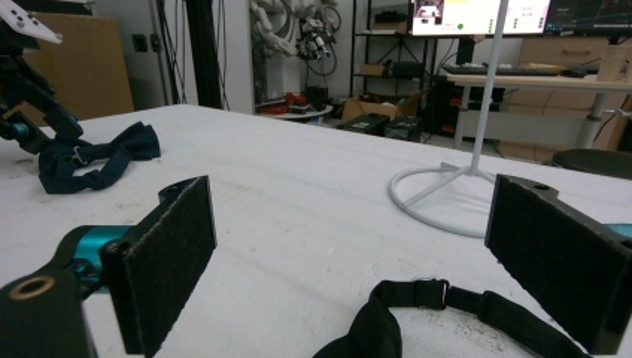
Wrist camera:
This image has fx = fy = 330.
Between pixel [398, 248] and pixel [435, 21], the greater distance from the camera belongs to pixel [435, 21].
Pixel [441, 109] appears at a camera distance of 264.8 cm.
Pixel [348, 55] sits 336.6 cm from the camera.
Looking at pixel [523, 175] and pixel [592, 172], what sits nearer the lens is pixel [523, 175].
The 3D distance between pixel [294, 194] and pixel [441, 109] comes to 263.3 cm.
